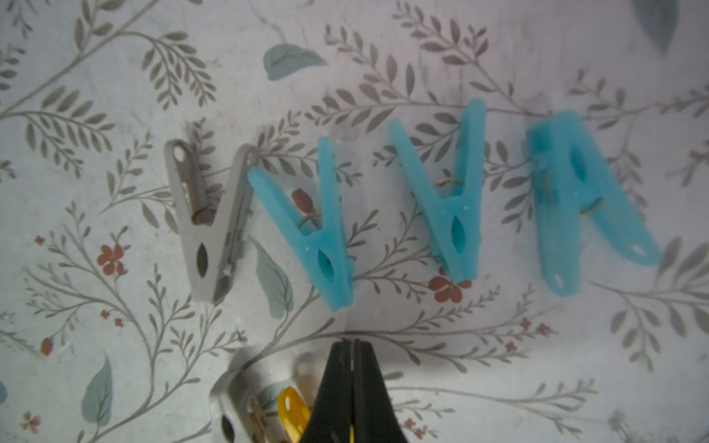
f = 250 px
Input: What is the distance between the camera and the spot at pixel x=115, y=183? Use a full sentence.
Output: The spot at pixel x=115, y=183 has a depth from the camera of 10.1 cm.
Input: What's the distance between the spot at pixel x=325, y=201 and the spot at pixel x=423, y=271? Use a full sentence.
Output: The real-world distance between the spot at pixel x=325, y=201 and the spot at pixel x=423, y=271 is approximately 4.6 cm.
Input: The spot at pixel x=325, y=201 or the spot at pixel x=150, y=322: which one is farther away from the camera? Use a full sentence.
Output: Between the spot at pixel x=325, y=201 and the spot at pixel x=150, y=322, the object deeper in the scene is the spot at pixel x=150, y=322.
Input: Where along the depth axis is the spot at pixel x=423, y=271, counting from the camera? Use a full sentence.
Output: By my estimate, the spot at pixel x=423, y=271 is 9.6 cm from the camera.
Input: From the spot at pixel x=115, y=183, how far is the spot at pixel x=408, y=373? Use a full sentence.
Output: The spot at pixel x=408, y=373 lies at a distance from the spot at pixel x=115, y=183 of about 13.9 cm.
